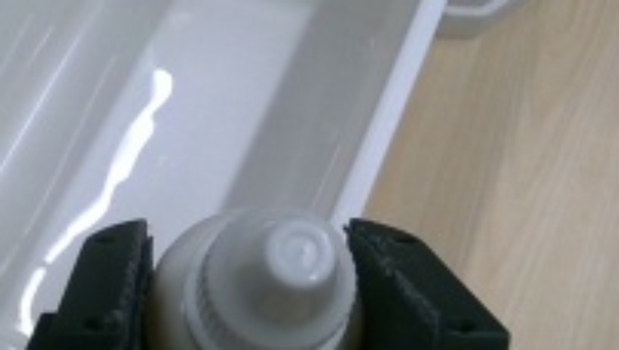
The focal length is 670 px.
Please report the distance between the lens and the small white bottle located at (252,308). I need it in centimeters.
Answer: 7.9 centimeters
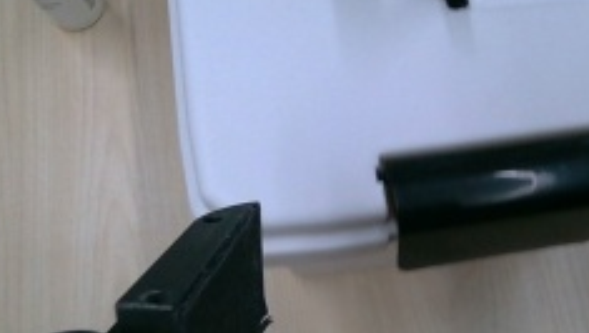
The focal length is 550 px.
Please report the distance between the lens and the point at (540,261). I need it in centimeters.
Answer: 27.8 centimeters
